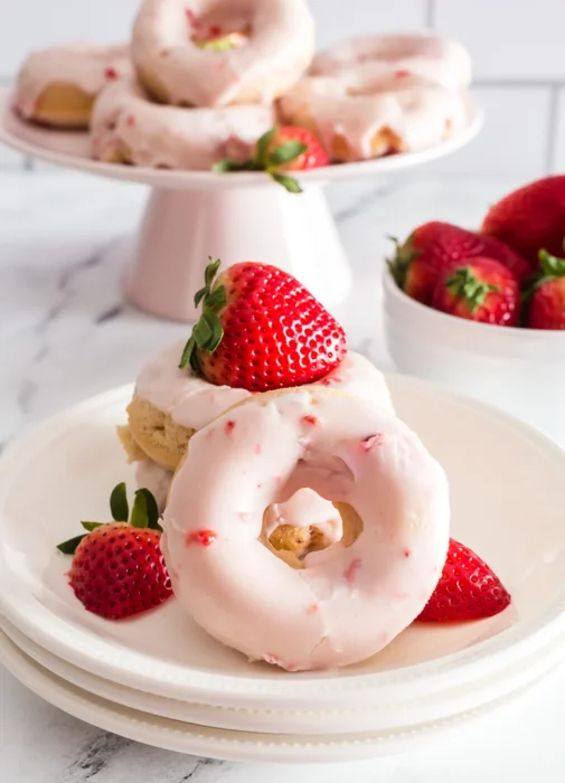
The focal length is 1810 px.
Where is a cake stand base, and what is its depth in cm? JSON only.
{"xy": [232, 243], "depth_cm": 80.8}
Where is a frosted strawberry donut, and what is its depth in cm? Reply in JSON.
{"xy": [329, 577], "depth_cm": 48.7}
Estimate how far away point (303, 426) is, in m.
0.493
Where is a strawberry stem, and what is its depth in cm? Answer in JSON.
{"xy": [206, 320], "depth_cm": 56.0}
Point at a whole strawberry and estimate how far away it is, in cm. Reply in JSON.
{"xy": [262, 330], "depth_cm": 55.3}
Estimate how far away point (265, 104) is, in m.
0.802
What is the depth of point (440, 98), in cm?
80.4
